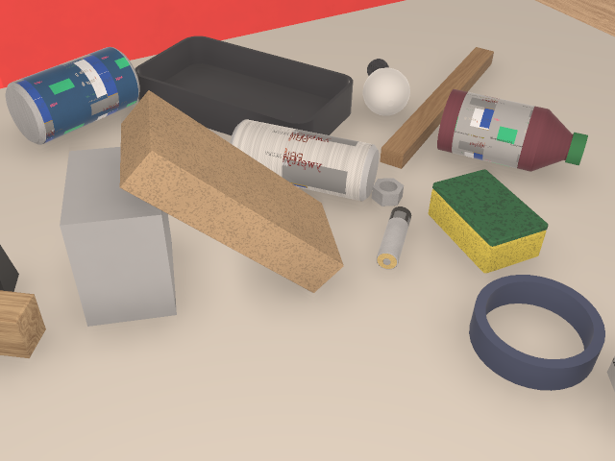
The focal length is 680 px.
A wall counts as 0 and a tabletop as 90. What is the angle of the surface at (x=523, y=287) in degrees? 0
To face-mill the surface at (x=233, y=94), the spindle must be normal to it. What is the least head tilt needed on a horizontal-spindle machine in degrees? 90
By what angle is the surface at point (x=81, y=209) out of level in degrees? 0
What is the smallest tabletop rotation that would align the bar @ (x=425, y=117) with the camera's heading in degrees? 29
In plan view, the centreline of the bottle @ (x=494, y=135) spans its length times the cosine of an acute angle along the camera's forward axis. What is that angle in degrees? 67
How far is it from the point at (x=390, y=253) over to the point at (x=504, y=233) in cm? 9
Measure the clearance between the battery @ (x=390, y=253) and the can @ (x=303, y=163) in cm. 3
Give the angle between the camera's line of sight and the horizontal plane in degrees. 40
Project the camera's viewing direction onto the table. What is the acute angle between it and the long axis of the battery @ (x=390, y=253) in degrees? 16
